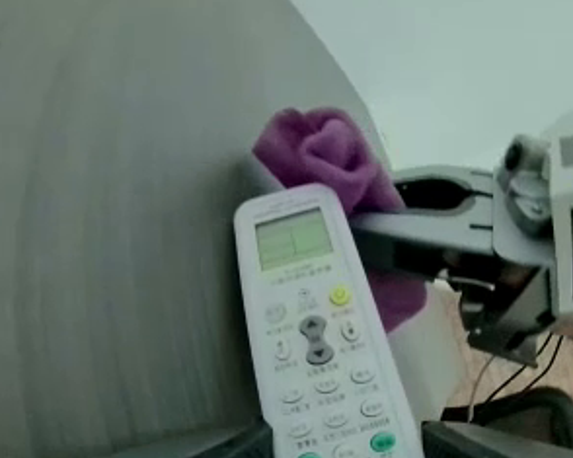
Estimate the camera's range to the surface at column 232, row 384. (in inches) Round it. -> about 4 inches
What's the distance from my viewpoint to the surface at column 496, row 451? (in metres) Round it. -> about 0.05 metres
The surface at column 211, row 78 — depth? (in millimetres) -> about 191 millimetres
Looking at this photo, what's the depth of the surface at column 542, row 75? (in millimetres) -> about 736 millimetres
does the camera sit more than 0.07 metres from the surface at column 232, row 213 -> yes
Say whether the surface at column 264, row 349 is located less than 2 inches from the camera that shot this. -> no
